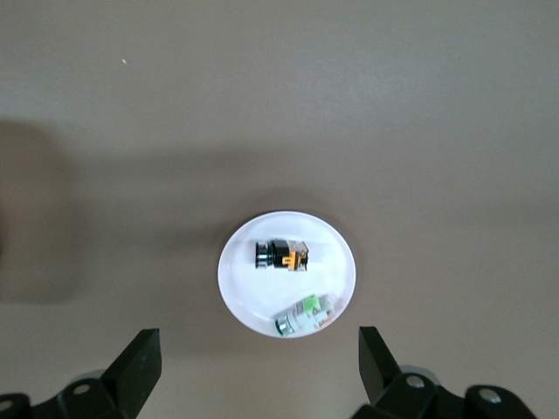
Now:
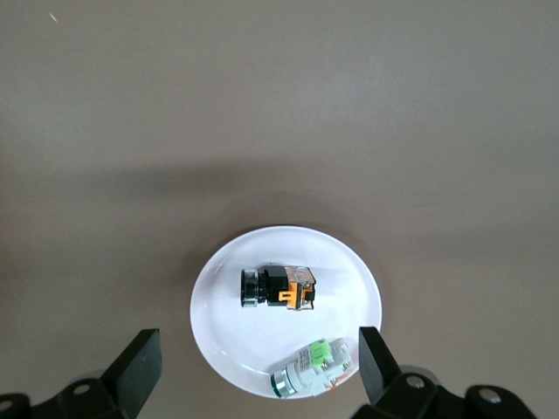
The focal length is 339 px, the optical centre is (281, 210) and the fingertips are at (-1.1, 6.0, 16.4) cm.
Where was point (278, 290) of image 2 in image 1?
[282, 256]
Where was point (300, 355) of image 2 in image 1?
[297, 306]
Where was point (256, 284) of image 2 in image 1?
[266, 252]
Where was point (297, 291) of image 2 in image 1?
[295, 257]
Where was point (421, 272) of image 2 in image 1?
[385, 246]
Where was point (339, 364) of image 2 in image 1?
[324, 310]
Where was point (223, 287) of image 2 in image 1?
[242, 255]
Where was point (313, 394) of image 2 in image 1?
[305, 332]
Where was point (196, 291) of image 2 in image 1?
[222, 258]
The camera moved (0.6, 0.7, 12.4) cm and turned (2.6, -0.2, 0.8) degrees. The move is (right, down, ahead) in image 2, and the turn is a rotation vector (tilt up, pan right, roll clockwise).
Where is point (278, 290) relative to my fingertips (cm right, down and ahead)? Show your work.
In image 1: (282, 256)
Lens distortion: small
Corrected for the turn = (282, 256) rotated by (-2.6, 0.2, -0.8) degrees = (284, 272)
Disparity in y = 272 - 290 = -18 px
Pixels from centre = 272 - 210 = 62 px
Depth = (focal length * move down - pixels from centre * move ahead) / disparity = (339 * 0.7 - 62 * 12.4) / (-18) = (237.3 - 768.8) / (-18) = -531.5 / (-18) = 29.5 cm
Right of the camera = (x - centre x) * depth / focal length = (278 - 281) * 29.5 / 339 = -0.3 cm
Down from the camera = (y - centre y) * depth / focal length = (290 - 210) * 29.5 / 339 = 7.0 cm
Offset = (right, down, depth) - fingertips = (-0.3, 7.0, 29.5) - (-1.1, 6.0, 16.4) = (0.8, 1.0, 13.1) cm
If I closed now, would that point be between the fingertips? no
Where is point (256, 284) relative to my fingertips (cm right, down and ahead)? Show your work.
In image 1: (266, 252)
Lens distortion: small
Corrected for the turn = (266, 252) rotated by (-2.6, 0.2, -0.8) degrees = (268, 268)
Disparity in y = 268 - 284 = -16 px
Pixels from centre = 268 - 210 = 58 px
Depth = (focal length * move down - pixels from centre * move ahead) / disparity = (339 * 0.7 - 58 * 12.4) / (-16) = (237.3 - 719.2) / (-16) = -481.9 / (-16) = 30.1 cm
Right of the camera = (x - centre x) * depth / focal length = (256 - 281) * 30.1 / 339 = -2.2 cm
Down from the camera = (y - centre y) * depth / focal length = (284 - 210) * 30.1 / 339 = 6.6 cm
Offset = (right, down, depth) - fingertips = (-2.2, 6.6, 30.1) - (-1.1, 6.0, 16.4) = (-1.1, 0.6, 13.7) cm
If I closed now, would that point be between the fingertips? no
